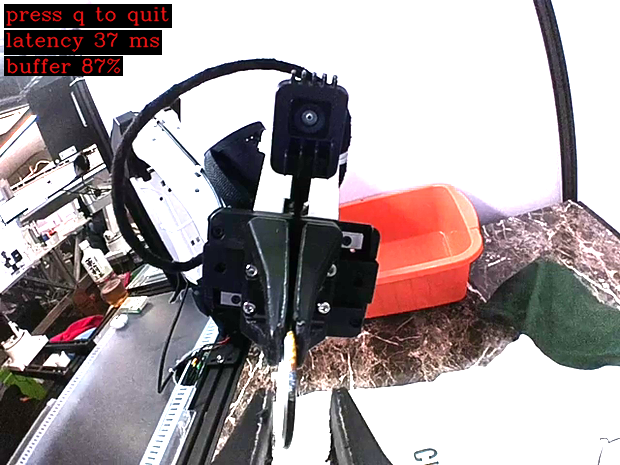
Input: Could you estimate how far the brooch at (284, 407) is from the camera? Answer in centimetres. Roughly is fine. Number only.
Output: 9
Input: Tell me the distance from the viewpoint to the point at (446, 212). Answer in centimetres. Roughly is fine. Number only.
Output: 60
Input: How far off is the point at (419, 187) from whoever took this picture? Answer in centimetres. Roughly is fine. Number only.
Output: 63
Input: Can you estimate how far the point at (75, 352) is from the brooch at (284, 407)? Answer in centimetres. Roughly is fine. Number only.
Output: 94
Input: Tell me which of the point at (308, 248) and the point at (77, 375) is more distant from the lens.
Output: point at (77, 375)
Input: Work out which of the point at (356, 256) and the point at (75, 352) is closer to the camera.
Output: point at (356, 256)
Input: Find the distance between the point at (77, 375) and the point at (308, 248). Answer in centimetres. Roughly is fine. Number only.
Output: 81
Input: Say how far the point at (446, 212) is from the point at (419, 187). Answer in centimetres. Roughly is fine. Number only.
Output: 7
